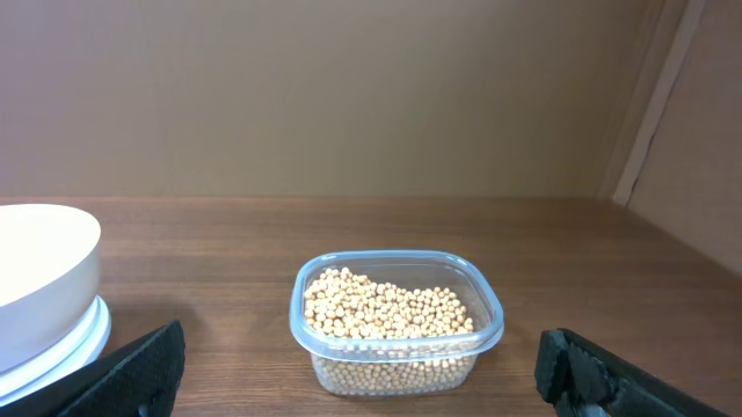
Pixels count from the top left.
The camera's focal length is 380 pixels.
In the camera frame, which vertical direction should the end effector take to reach the container at [366, 366]: down or up?
Down.

Which horizontal direction in the frame leads the bowl at [50, 233] to the container at [366, 366]?
Right.

In screen terms, is the bowl at [50, 233] up or down from the container at [366, 366]?
Up.

After the gripper moves 20 cm in its pointing direction, are the fingertips short of the point level with the container at [366, 366]?
No.

